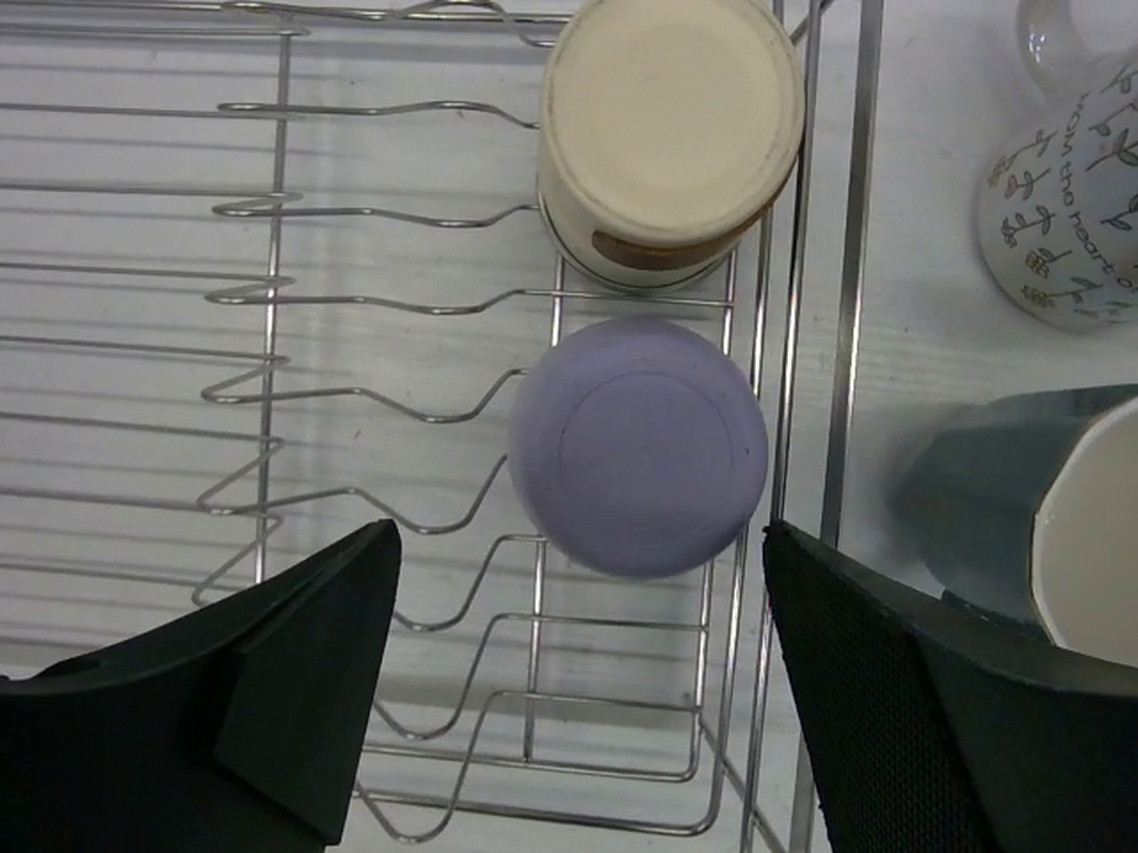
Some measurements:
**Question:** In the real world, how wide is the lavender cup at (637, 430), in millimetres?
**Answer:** 57

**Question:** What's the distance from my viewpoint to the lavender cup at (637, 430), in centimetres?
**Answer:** 14.7

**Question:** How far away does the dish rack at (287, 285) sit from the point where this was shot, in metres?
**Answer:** 0.287

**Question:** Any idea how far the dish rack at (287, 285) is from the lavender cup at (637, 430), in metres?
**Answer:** 0.203

